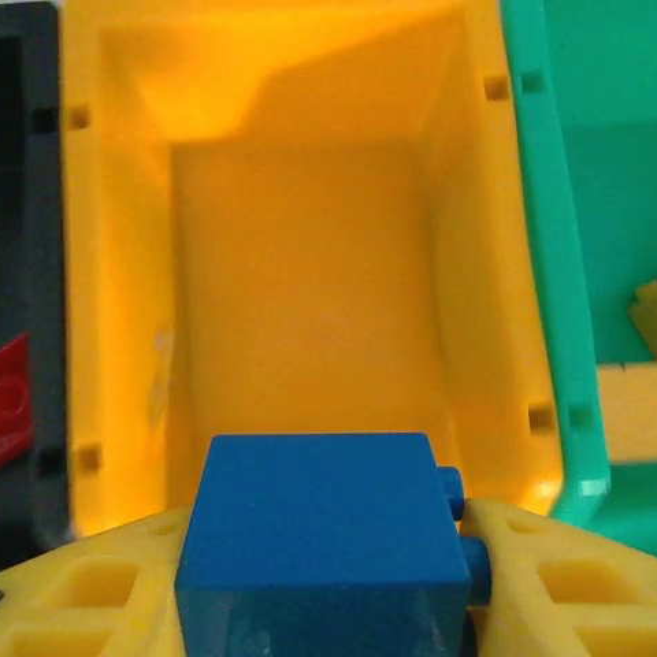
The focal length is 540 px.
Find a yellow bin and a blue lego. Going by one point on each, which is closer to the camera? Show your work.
Yellow bin: pixel (297, 253), depth ≈ 21.5 cm
Blue lego: pixel (322, 550), depth ≈ 7.1 cm
Depths: 7.1 < 21.5
Answer: blue lego
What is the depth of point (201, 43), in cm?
15.4
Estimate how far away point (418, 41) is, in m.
0.160
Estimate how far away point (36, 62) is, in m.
0.142
